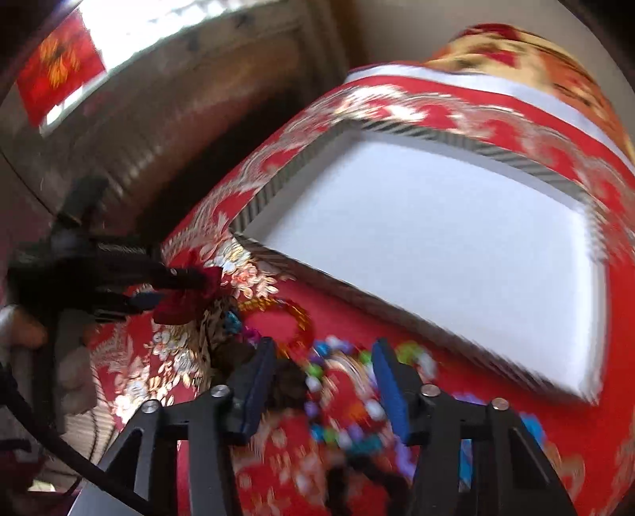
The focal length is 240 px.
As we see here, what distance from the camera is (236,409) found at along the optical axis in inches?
2.72

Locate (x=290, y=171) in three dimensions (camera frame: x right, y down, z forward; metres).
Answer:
(-0.033, -0.122, 0.252)

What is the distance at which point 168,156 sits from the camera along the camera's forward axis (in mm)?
359

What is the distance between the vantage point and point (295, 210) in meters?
0.254

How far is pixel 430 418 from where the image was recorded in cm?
6.3

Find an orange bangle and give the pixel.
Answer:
[298,318]

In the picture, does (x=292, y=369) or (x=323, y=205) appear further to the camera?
(x=323, y=205)

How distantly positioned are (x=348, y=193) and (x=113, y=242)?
0.222 metres

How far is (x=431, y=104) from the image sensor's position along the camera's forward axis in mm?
290

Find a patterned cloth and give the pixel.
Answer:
(516,52)

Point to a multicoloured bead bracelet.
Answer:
[341,393]

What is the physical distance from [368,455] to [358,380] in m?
0.053

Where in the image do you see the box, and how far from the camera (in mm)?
[437,254], 185 mm

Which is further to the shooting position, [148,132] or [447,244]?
[148,132]

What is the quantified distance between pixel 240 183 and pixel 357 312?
0.269 meters

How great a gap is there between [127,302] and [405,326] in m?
0.242

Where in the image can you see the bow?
[187, 294]

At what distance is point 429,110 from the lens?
29.1cm

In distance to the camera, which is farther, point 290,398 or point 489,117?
point 489,117

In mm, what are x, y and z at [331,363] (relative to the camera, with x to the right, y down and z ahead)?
(8, 58, 166)

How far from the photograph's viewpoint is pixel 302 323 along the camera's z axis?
18.8 centimetres

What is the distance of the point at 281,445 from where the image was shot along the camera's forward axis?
14.3cm
